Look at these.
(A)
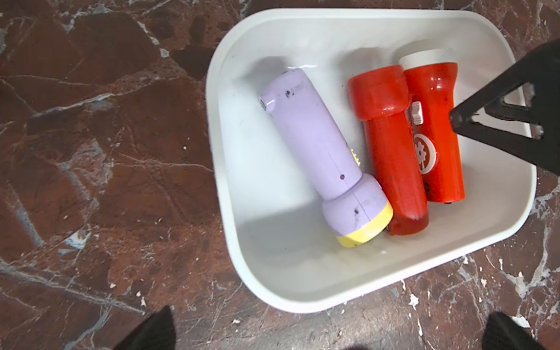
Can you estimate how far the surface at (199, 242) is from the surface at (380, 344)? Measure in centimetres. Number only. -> 16.3
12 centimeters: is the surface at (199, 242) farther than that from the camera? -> Yes
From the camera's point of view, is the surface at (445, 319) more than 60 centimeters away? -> No
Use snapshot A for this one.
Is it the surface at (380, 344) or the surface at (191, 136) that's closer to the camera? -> surface at (191, 136)
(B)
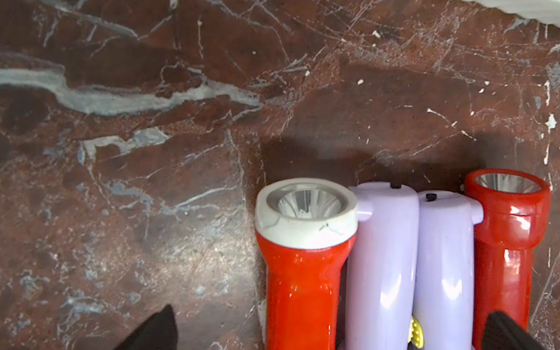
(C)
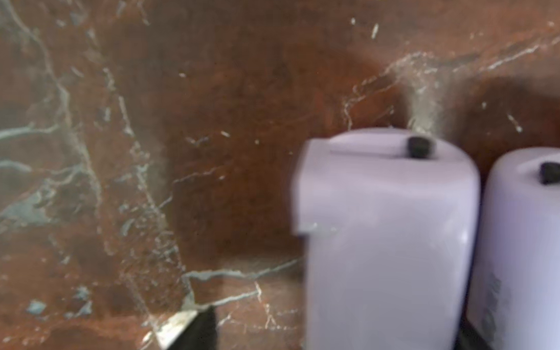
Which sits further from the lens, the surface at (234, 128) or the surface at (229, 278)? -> surface at (229, 278)
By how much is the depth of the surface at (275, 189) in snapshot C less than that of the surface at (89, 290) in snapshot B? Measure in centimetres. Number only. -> 8.5
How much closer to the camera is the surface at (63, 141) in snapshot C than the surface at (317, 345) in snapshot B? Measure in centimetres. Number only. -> 8.7
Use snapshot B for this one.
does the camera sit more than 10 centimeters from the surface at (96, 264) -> Yes
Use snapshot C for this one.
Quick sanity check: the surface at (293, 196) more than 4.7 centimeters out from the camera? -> Yes
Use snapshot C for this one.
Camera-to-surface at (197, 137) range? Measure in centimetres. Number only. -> 8.7
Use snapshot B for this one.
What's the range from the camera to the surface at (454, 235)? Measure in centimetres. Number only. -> 17.8
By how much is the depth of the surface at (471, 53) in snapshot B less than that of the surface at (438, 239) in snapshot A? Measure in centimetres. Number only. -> 5.3
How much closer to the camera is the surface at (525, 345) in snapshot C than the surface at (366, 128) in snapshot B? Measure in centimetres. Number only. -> 11.1
